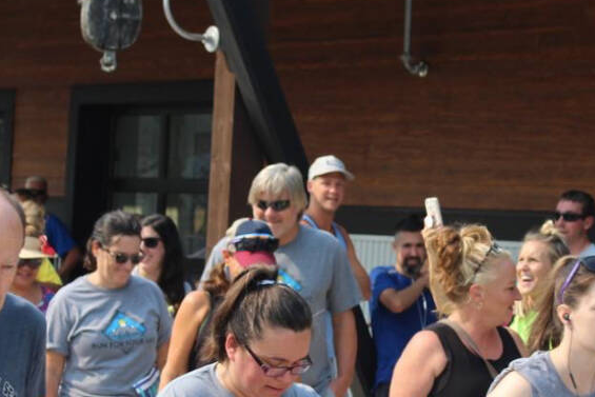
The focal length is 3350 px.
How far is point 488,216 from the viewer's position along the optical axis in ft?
71.5

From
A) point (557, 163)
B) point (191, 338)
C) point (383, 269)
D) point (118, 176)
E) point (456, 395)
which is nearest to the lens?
point (456, 395)

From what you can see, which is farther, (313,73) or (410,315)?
(313,73)

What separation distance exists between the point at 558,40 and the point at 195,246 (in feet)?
20.3

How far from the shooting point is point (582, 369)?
917cm

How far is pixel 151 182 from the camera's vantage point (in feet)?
90.2

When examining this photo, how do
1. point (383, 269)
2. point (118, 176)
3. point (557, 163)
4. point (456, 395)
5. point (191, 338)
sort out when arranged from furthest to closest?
point (118, 176) → point (557, 163) → point (383, 269) → point (191, 338) → point (456, 395)

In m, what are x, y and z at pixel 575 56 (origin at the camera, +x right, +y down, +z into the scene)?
(1.73, -0.89, 20.92)

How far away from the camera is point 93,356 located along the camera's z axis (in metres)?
14.5

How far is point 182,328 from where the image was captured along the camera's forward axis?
12.7 meters

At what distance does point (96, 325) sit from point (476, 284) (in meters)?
4.12

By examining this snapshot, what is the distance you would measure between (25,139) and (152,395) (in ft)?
48.0

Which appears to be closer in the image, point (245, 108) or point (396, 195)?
point (245, 108)

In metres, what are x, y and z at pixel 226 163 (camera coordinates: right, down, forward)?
(-0.39, -0.19, 18.37)

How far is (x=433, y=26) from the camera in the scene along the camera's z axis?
22.7m

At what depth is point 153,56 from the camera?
26726 mm

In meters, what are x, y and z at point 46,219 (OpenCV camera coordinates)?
(-1.80, 0.15, 24.10)

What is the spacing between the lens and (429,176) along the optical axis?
22.6m

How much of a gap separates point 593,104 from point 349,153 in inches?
130

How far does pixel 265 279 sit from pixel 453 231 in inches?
122

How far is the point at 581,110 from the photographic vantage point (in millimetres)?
20837

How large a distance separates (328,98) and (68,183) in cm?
456
